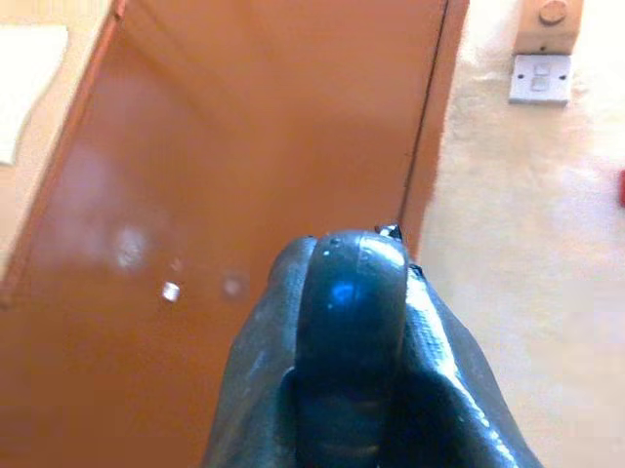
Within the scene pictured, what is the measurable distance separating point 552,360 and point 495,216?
23.3cm

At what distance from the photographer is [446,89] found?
2.118 feet

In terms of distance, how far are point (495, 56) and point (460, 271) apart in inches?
15.91

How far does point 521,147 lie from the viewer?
26.39 inches

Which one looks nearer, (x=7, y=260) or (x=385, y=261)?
(x=385, y=261)

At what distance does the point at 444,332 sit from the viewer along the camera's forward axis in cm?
6.4

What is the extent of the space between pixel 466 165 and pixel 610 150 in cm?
21.6

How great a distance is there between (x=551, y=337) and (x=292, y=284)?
2.127ft

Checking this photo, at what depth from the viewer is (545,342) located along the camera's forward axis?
589 mm

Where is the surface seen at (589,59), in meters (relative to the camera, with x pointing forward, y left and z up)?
(0.667, -0.466, 0.287)

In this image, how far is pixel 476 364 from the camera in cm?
6.3

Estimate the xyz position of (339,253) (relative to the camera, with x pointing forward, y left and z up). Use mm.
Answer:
(63, -4, -4)

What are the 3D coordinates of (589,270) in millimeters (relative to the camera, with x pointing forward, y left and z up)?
(598, -419, -63)

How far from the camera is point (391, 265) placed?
62 millimetres

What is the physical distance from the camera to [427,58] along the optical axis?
67.2 centimetres

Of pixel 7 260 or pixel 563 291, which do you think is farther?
pixel 7 260

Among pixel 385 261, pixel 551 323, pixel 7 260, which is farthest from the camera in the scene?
pixel 7 260

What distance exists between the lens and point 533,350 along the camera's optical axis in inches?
23.25

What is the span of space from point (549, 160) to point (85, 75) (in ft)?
3.26

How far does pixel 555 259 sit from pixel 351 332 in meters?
0.67

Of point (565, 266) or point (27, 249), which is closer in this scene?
point (565, 266)

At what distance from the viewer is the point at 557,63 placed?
2.232 ft

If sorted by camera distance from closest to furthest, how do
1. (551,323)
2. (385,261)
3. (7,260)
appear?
1. (385,261)
2. (551,323)
3. (7,260)
